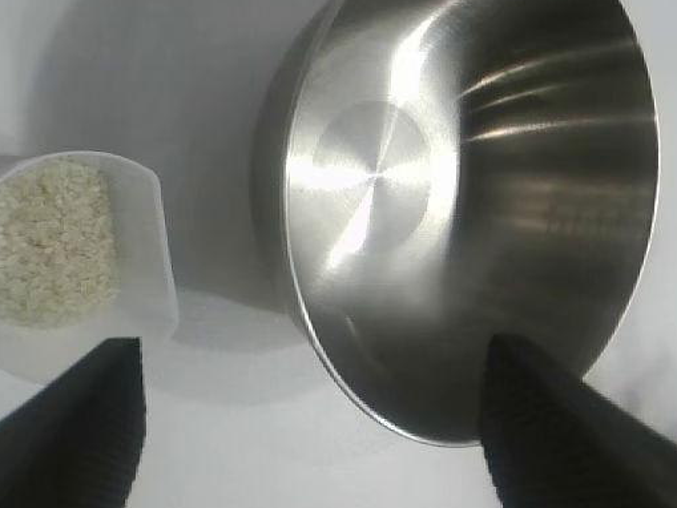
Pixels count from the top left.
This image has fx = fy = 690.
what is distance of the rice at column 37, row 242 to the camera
23.1 cm
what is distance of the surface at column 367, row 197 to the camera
33.4 cm
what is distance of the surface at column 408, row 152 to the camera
34.0 cm
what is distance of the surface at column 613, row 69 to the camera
29.7 cm
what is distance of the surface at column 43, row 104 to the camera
24.9 cm
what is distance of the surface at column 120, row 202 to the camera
25.5 cm
